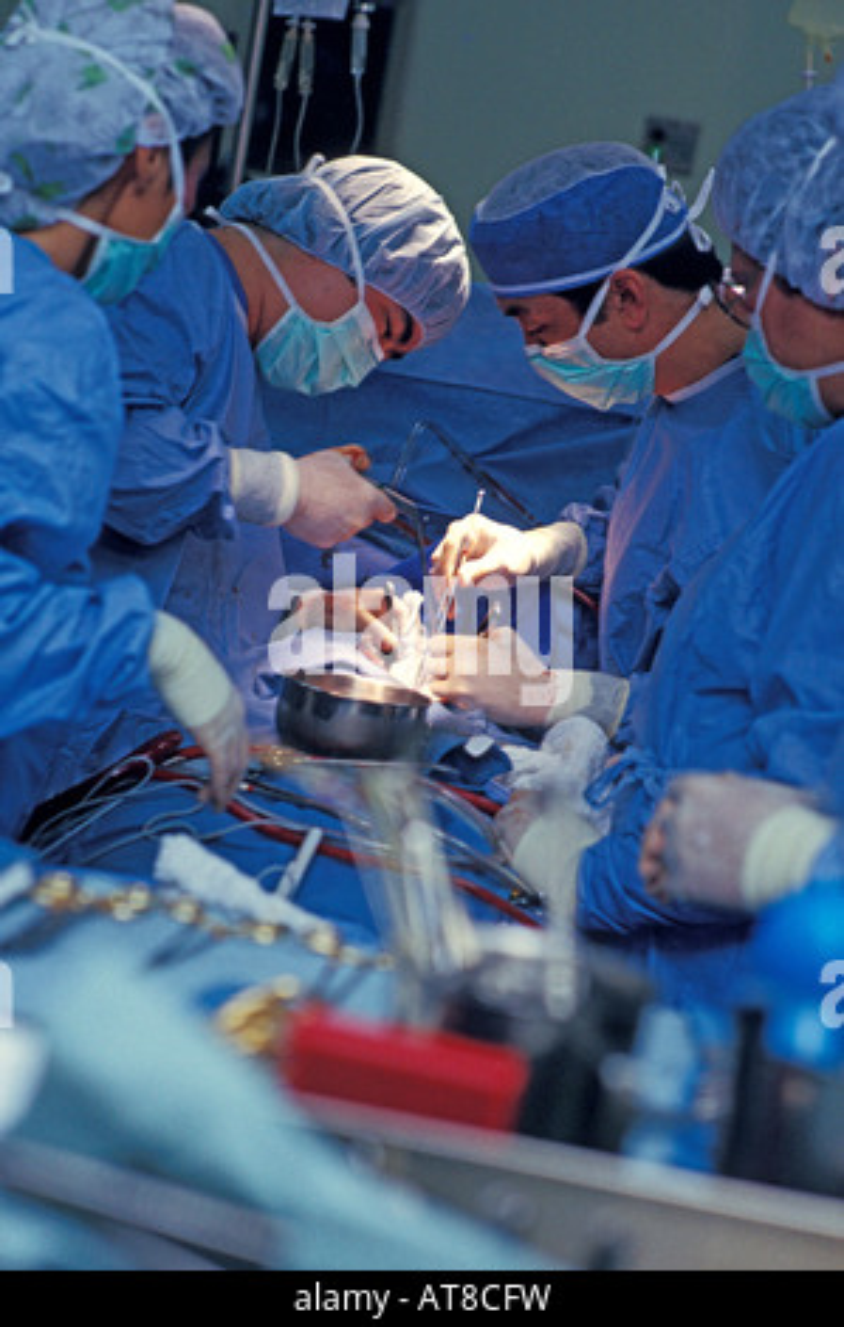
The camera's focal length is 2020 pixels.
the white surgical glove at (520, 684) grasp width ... 0.3 feet.
